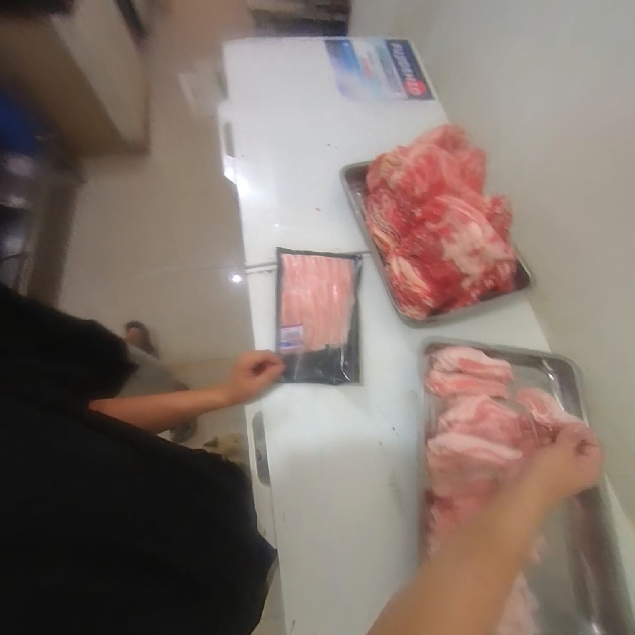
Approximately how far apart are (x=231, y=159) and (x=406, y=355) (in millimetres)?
693

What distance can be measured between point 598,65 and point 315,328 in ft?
3.065

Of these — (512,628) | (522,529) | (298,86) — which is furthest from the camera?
(298,86)

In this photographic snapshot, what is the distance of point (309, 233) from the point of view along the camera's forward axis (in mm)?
679

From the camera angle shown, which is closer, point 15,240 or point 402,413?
point 402,413

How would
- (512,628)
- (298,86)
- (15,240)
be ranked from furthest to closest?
1. (15,240)
2. (298,86)
3. (512,628)

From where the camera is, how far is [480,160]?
571 mm

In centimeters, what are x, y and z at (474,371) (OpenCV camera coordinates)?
(30.7, 10.5, 52.2)

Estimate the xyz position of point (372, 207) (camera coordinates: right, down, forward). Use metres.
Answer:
(0.132, -0.263, 0.639)

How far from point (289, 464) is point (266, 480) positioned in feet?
0.158

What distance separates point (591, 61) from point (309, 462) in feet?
3.725

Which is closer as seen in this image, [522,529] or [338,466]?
[522,529]

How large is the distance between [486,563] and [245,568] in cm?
31.8

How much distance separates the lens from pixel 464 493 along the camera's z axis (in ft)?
1.583

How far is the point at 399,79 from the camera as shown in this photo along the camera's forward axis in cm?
85.8

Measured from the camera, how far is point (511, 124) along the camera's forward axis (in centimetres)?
78.9

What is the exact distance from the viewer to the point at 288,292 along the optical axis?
0.571 metres

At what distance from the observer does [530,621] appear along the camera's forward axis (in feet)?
1.388

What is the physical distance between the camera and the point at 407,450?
0.504m

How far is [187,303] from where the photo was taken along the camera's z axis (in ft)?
6.240

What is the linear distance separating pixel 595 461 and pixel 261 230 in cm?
74.5

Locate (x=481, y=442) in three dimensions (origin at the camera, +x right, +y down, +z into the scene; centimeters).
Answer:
(29.1, 22.2, 47.5)

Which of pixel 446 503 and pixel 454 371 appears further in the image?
pixel 454 371
